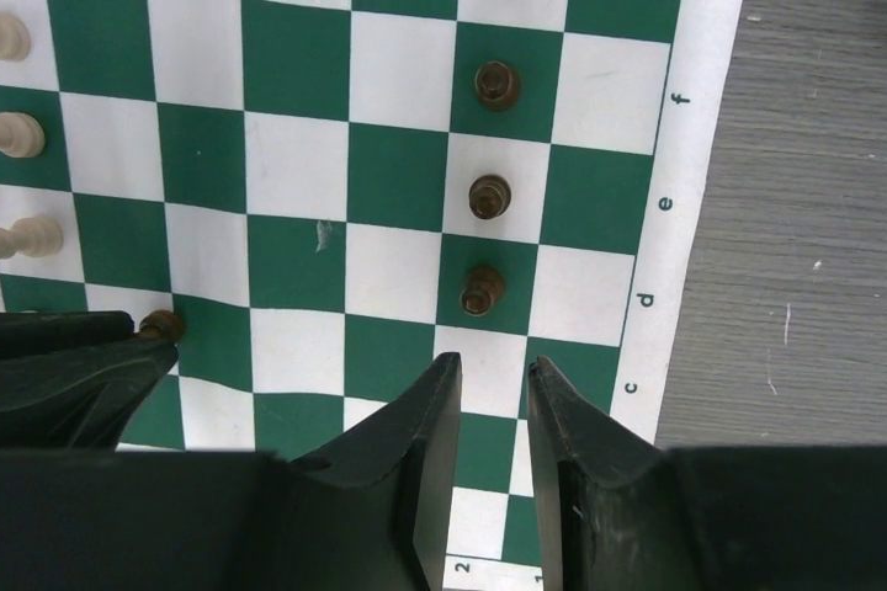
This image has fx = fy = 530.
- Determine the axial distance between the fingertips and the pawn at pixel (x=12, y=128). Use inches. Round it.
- About 4 inches.
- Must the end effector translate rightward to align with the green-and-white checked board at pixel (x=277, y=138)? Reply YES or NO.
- NO.
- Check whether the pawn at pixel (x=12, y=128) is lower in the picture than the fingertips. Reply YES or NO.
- NO.
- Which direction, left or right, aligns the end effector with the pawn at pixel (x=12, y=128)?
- Left.
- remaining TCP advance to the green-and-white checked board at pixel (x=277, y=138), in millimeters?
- About 91 millimeters.
